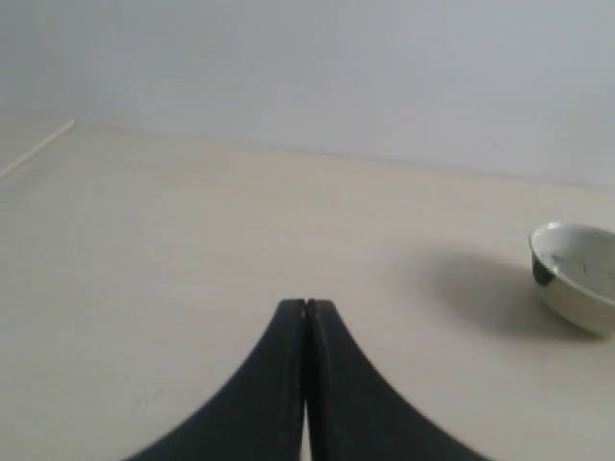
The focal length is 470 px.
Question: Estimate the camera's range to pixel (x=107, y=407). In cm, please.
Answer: 31.0 centimeters

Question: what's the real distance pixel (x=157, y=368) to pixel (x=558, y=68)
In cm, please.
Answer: 57.0 centimeters

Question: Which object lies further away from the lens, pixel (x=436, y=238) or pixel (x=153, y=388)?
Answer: pixel (x=436, y=238)

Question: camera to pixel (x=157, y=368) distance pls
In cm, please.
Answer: 34.0 centimeters

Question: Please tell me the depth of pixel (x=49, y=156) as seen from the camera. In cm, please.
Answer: 59.9 centimeters

